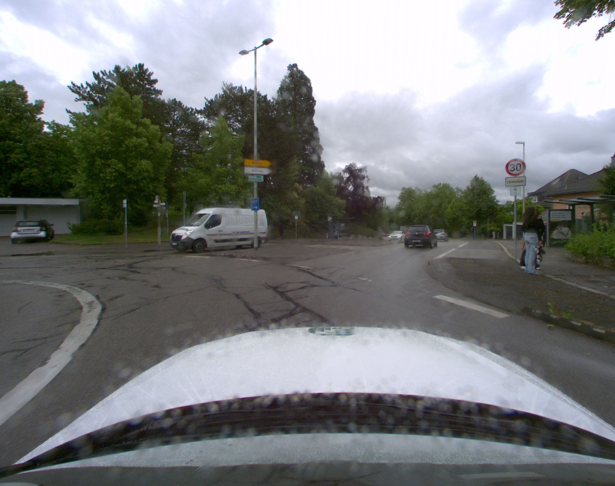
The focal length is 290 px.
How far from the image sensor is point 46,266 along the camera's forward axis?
11450 mm

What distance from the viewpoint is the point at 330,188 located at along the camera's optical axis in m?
38.3

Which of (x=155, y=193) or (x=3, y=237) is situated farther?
(x=3, y=237)

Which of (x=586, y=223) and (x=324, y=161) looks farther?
(x=324, y=161)

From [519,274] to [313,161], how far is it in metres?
41.2

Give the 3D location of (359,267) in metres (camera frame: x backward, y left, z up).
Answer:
(-9.44, -1.75, -0.78)

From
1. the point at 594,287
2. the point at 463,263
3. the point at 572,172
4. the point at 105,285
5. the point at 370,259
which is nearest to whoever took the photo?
the point at 594,287

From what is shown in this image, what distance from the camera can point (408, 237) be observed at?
17667mm

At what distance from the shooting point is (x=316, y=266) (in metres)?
9.81

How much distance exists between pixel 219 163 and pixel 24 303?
22570mm

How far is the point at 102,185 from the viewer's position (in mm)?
19360

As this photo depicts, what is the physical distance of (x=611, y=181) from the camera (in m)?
14.3

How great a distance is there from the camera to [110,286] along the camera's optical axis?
7298 millimetres

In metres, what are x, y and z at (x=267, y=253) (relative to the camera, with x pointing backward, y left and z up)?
(-13.79, 1.82, -0.43)

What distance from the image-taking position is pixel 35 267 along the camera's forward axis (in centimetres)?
1136

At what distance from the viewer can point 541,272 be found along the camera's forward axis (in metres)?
7.25

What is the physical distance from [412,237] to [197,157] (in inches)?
773

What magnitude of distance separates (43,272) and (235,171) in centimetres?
1780

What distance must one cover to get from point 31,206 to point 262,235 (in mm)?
22101

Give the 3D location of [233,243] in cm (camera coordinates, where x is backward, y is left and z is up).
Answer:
(-1682, 416, 2)

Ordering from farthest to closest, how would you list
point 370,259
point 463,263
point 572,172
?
point 572,172
point 370,259
point 463,263

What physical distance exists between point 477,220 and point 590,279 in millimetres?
47380

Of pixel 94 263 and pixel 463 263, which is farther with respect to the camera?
pixel 94 263
